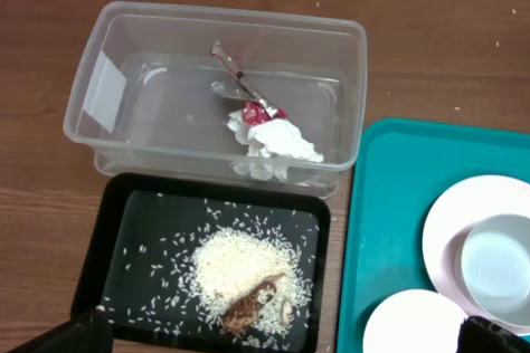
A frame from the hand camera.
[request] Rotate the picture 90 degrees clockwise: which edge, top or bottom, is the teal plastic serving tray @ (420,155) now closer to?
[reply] bottom
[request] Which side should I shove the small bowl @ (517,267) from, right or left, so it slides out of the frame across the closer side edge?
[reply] left
